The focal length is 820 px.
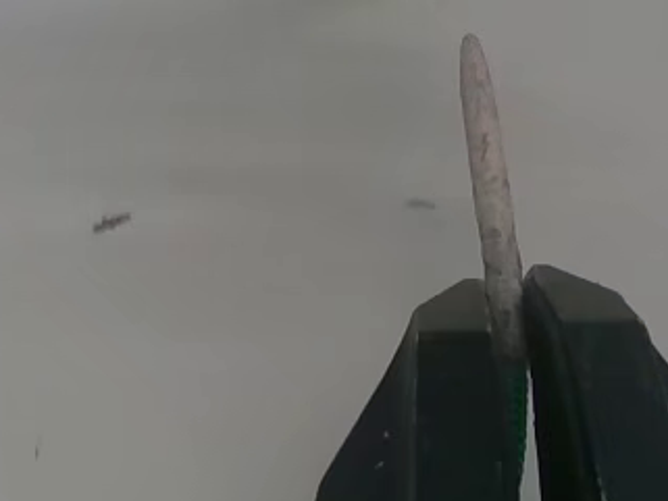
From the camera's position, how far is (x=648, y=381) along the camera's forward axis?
0.069 metres

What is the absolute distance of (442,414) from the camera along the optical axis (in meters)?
0.069

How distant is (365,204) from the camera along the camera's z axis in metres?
0.156

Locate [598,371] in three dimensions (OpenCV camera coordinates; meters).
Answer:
(0.023, 0.011, 0.070)

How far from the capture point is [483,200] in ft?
0.352

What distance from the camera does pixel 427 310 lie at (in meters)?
0.085

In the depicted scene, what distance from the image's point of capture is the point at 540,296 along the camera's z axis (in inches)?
3.38

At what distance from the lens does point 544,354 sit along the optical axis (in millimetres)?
79

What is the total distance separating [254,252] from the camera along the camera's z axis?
0.154m

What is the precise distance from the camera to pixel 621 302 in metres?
0.082
